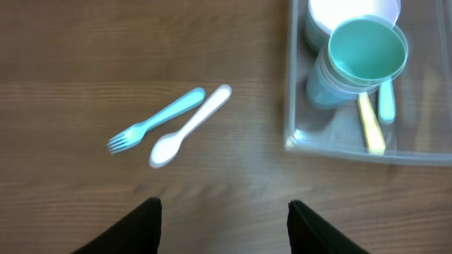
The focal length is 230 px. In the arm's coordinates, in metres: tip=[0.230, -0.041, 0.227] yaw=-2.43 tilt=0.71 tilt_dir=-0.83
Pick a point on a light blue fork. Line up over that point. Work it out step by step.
Light blue fork: at (129, 137)
Spot straight below the gripper: (230, 194)
Error right in the picture ≈ -0.151 m
Error up in the picture ≈ 0.080 m
Picture right, in the arm's axes = (cos(yaw), sin(yaw)) = (cos(-2.43), sin(-2.43)) = (-0.757, -0.653)
Picture up, in the arm's axes = (-sin(yaw), cos(yaw)) = (0.653, -0.757)
Move = error right × picture right + error up × picture up = -0.151 × (-0.757, -0.653) + 0.080 × (0.653, -0.757) = (0.167, 0.038) m
Target = tip + move = (0.230, -0.041) + (0.167, 0.038) = (0.397, -0.003) m
Length of the move = √(0.167² + 0.038²) = 0.171 m
Lined up before the move (within 0.02 m)? 0.171 ≥ 0.02, so no
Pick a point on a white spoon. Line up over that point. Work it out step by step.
White spoon: at (165, 149)
Spot straight below the gripper: (230, 194)
Error right in the picture ≈ -0.095 m
Error up in the picture ≈ 0.063 m
Picture right, in the arm's axes = (cos(yaw), sin(yaw)) = (cos(-2.43), sin(-2.43)) = (-0.757, -0.653)
Picture up, in the arm's axes = (-sin(yaw), cos(yaw)) = (0.653, -0.757)
Move = error right × picture right + error up × picture up = -0.095 × (-0.757, -0.653) + 0.063 × (0.653, -0.757) = (0.113, 0.014) m
Target = tip + move = (0.230, -0.041) + (0.113, 0.014) = (0.343, -0.027) m
Length of the move = √(0.113² + 0.014²) = 0.114 m
Lined up before the move (within 0.02 m)? 0.114 ≥ 0.02, so no
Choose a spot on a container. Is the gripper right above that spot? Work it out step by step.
Container: at (322, 131)
Spot straight below the gripper: (230, 194)
Error right in the picture ≈ 0.136 m
Error up in the picture ≈ 0.090 m
Picture right, in the arm's axes = (cos(yaw), sin(yaw)) = (cos(-2.43), sin(-2.43)) = (-0.757, -0.653)
Picture up, in the arm's axes = (-sin(yaw), cos(yaw)) = (0.653, -0.757)
Move = error right × picture right + error up × picture up = 0.136 × (-0.757, -0.653) + 0.090 × (0.653, -0.757) = (-0.044, -0.157) m
Target = tip + move = (0.230, -0.041) + (-0.044, -0.157) = (0.186, -0.198) m
Length of the move = √((-0.044)² + (-0.157)²) = 0.163 m
Lined up (within 0.02 m)? 0.163 ≥ 0.02, so no
